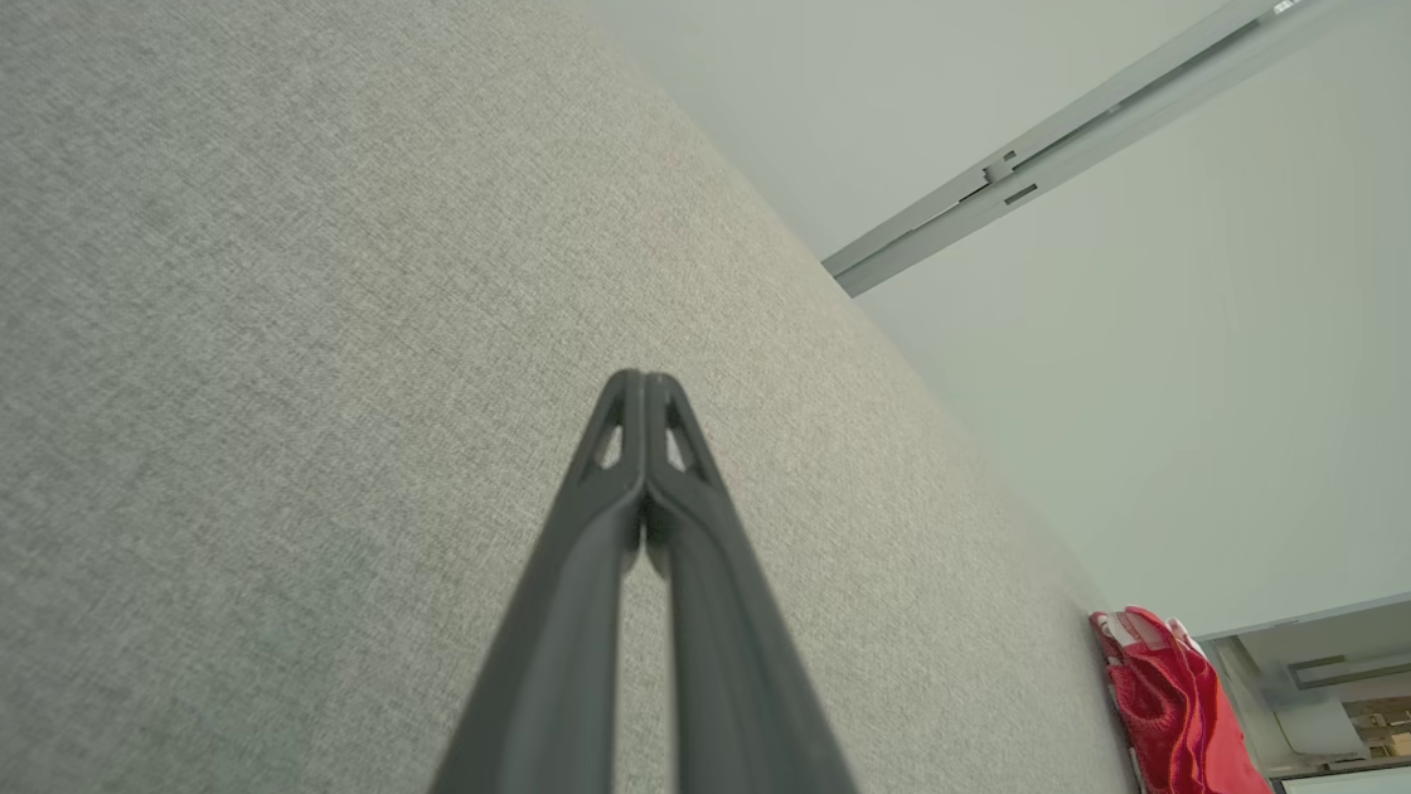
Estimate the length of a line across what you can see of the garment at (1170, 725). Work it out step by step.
Physical span ≈ 7.1 cm
Edge pixels: (1127, 738), (1233, 708)
Apparent span = √((1233 - 1127)² + (738 - 708)²) = 110 px
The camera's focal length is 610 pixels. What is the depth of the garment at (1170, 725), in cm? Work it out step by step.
Depth = focal length × physical span / apparent span = 610 × 7.1 / 110 = 39.4 cm
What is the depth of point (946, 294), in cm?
76.4
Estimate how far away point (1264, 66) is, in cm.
52.7
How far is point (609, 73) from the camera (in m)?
0.331
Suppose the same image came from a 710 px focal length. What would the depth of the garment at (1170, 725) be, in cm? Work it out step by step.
Depth = focal length × physical span / apparent span = 710 × 7.1 / 110 = 45.8 cm
